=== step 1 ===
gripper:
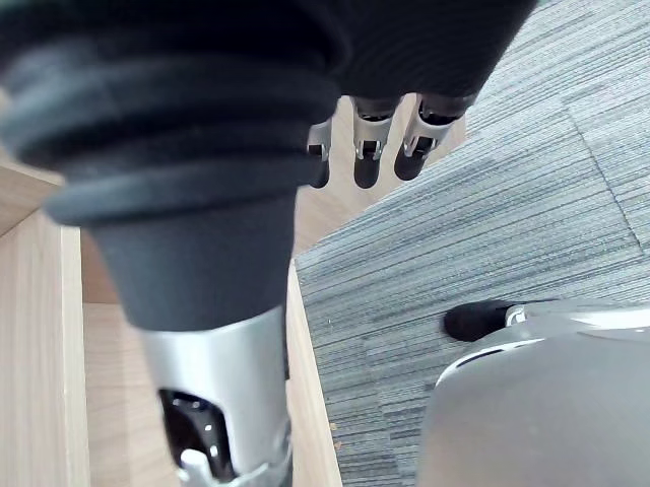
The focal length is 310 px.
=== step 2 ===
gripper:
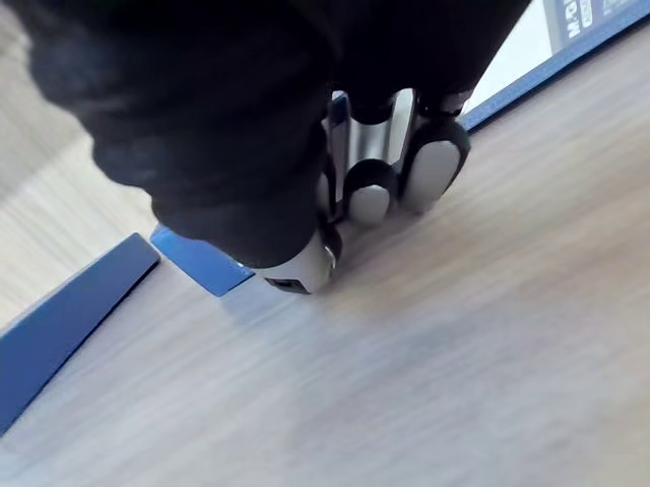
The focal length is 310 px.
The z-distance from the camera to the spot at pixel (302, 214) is 7 cm.
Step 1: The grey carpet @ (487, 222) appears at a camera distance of 54 cm.
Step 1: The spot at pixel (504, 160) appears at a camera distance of 55 cm.
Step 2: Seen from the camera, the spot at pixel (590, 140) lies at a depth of 9 cm.
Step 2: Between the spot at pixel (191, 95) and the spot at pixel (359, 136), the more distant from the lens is the spot at pixel (359, 136).
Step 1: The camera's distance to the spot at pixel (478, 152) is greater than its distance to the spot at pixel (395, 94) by 49 cm.
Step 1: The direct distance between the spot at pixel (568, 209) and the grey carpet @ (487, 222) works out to 12 cm.
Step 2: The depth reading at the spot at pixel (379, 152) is 12 cm.
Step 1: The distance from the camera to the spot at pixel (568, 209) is 49 cm.
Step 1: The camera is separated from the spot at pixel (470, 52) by 7 cm.
